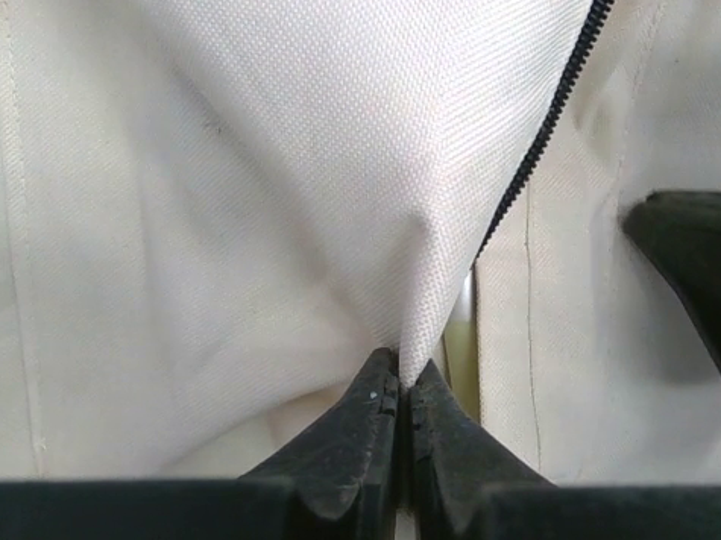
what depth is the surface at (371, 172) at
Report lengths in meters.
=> 0.136 m.
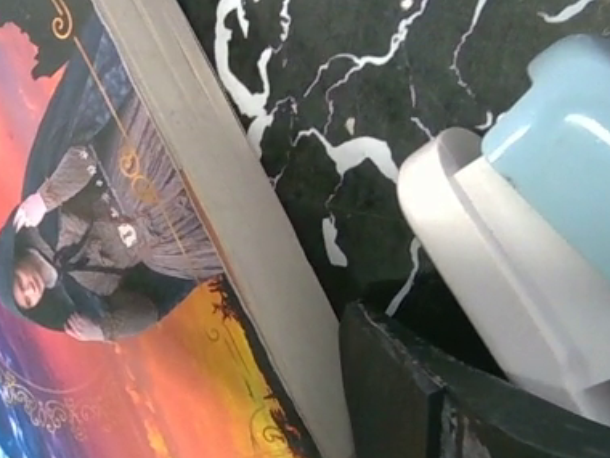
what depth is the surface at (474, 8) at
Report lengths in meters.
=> 0.130 m.
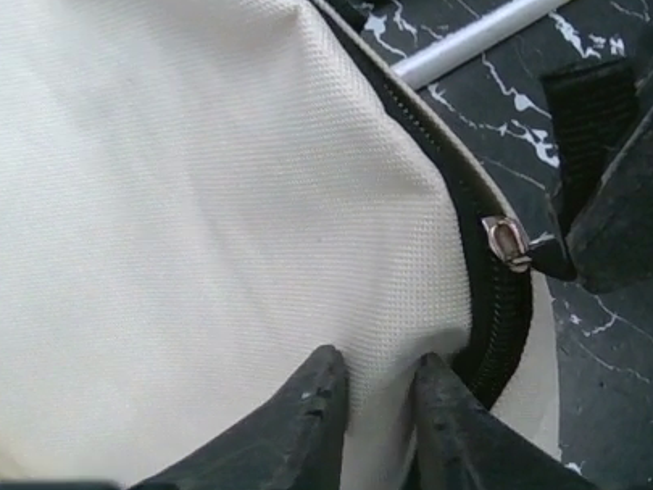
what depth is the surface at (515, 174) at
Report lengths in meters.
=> 0.284 m.
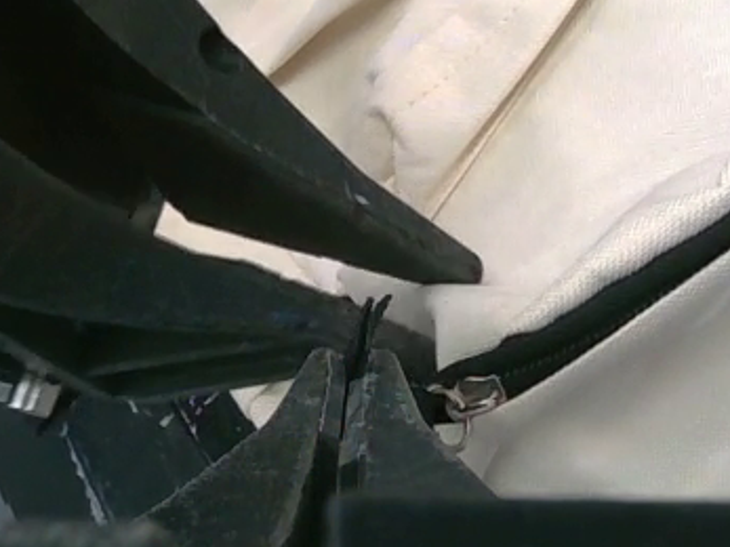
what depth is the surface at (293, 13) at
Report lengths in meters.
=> 0.364 m.
